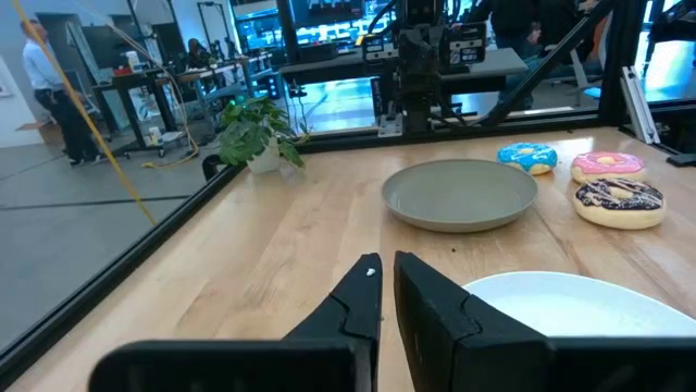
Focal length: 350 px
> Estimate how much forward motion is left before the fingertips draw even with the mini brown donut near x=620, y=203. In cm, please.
about 24.9 cm
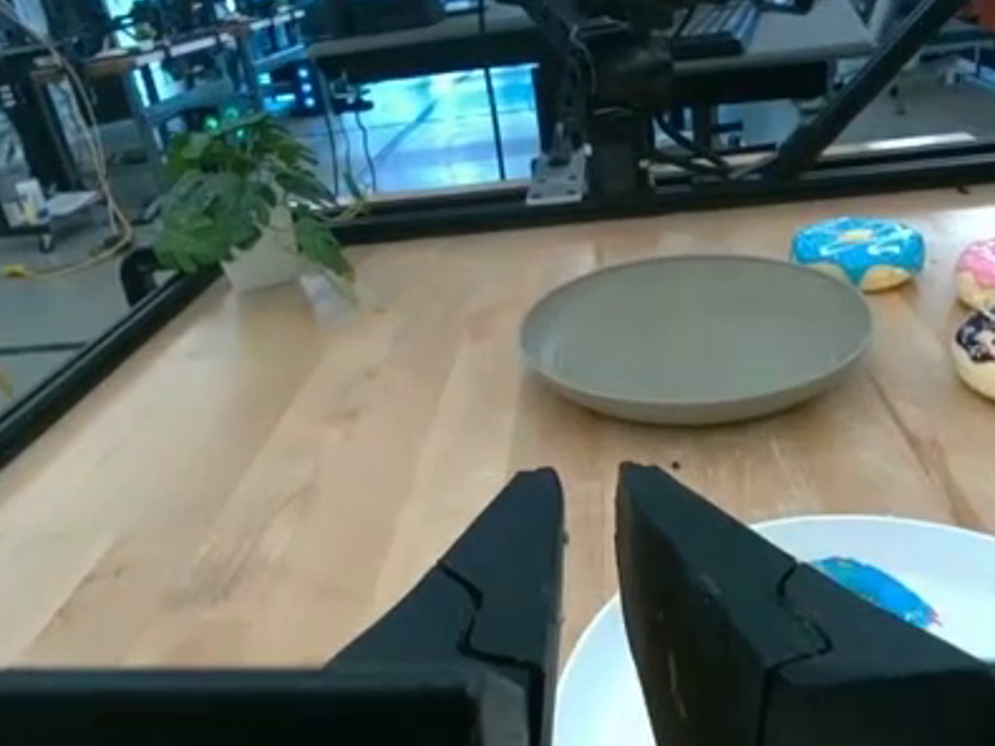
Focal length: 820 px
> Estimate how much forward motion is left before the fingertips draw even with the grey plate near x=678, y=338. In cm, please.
about 36.3 cm
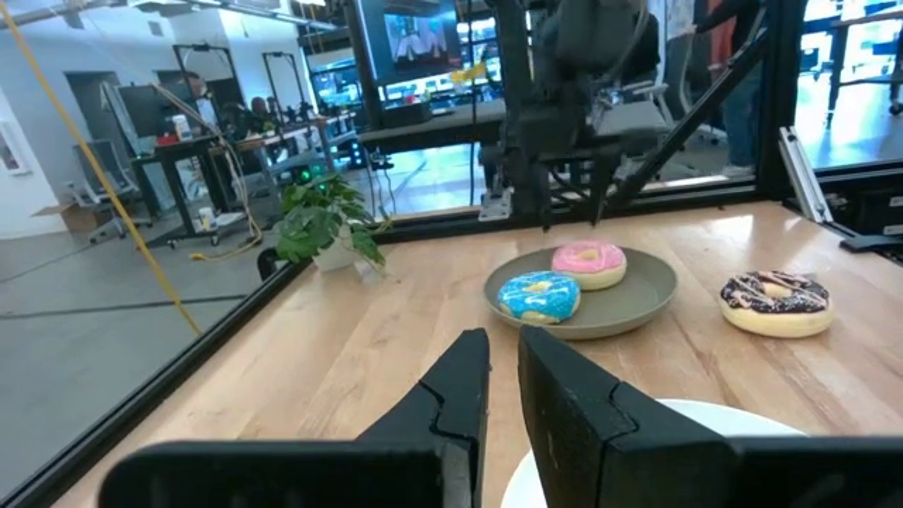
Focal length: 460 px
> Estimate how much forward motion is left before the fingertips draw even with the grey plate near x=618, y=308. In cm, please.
about 31.0 cm
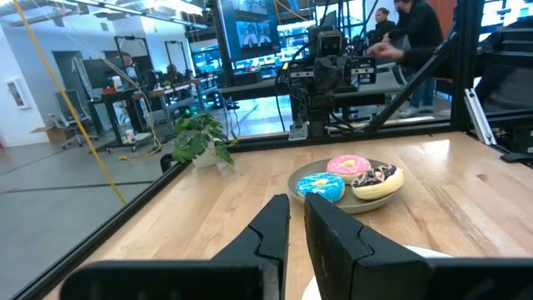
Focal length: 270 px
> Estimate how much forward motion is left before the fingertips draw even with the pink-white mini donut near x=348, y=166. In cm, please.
about 36.4 cm
